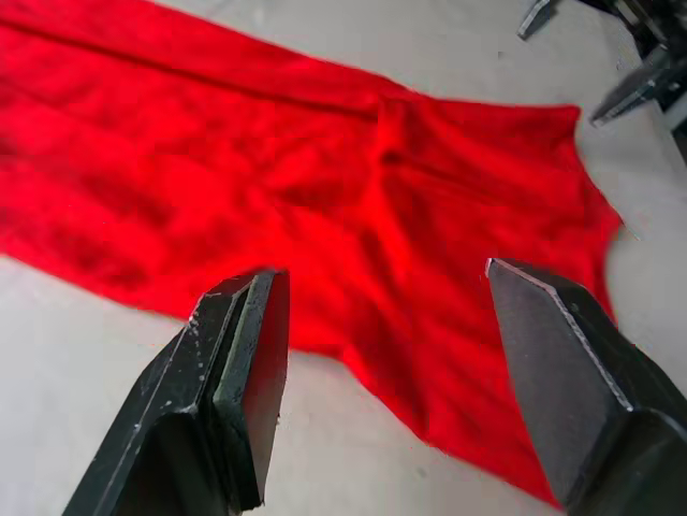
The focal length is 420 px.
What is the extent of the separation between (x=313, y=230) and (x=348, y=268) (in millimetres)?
30

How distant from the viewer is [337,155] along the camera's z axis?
28.3 cm

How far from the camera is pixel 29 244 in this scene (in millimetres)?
196

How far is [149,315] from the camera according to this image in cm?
19.2

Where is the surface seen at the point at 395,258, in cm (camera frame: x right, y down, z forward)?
(2.8, 0.1, 23.0)

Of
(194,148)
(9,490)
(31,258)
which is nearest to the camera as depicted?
(9,490)

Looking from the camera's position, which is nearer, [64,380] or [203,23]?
[64,380]

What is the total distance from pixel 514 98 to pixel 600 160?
9.4 cm

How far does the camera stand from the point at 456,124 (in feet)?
1.078

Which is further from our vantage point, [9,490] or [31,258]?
[31,258]

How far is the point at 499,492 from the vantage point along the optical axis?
17.1 cm

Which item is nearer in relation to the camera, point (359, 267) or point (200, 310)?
point (200, 310)

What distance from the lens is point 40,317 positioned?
182 mm

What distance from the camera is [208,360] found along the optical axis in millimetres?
61

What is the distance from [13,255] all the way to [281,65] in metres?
0.226

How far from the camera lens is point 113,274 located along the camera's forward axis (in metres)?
0.196

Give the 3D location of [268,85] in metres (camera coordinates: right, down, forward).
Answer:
(-0.056, -0.126, 0.310)

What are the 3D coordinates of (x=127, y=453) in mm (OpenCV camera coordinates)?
(-27, 25, 52)

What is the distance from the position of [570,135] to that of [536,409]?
1.174ft

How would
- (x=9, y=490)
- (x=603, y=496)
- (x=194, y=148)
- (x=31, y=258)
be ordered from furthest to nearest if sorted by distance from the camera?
(x=194, y=148) → (x=31, y=258) → (x=9, y=490) → (x=603, y=496)

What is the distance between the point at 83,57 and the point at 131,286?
0.661 feet

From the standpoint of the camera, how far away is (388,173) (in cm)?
27.1

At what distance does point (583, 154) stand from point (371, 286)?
0.263 metres
